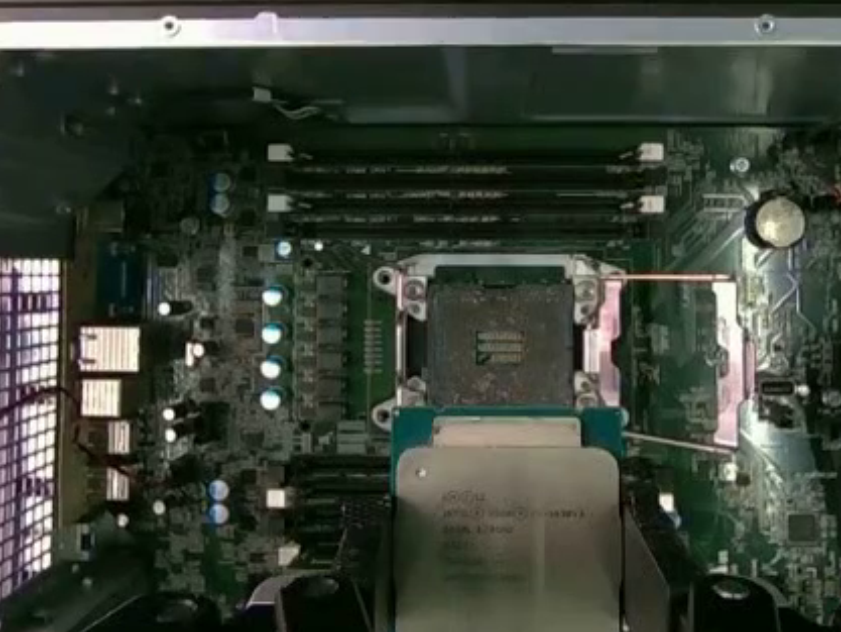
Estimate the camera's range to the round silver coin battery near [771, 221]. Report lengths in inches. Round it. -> Close to 13 inches.
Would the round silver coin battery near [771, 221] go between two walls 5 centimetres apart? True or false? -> True.
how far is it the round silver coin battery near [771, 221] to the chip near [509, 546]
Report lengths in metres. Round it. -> Roughly 0.22 metres in a straight line.
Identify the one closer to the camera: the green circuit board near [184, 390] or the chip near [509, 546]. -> Closer: the chip
